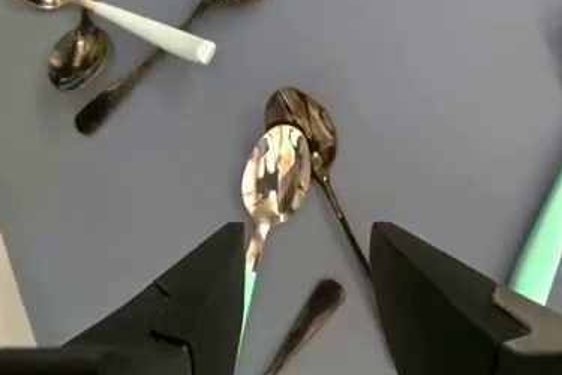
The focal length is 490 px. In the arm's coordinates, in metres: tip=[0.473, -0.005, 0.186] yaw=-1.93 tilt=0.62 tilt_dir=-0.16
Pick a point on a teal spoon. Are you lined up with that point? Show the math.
Teal spoon: pixel (269, 191)
Where the gripper would land if it went straight down: (338, 276)
Offset right in the image: about -0.039 m
Offset up in the image: about 0.049 m
Image right, in the arm's axes = (cos(yaw), sin(yaw)) = (cos(-1.93), sin(-1.93)) = (-0.352, -0.936)
Image up, in the arm's axes = (-sin(yaw), cos(yaw)) = (0.936, -0.352)
Move = offset right * image right + offset up * image up = -0.039 * (-0.352, -0.936) + 0.049 * (0.936, -0.352) = (0.060, 0.019) m
Target = tip + move = (0.473, -0.005) + (0.060, 0.019) = (0.533, 0.014) m
Length of the move = sqrt(0.060^2 + 0.019^2) = 0.063 m
Lined up (within 0.02 m)? 0.063 >= 0.02, so no
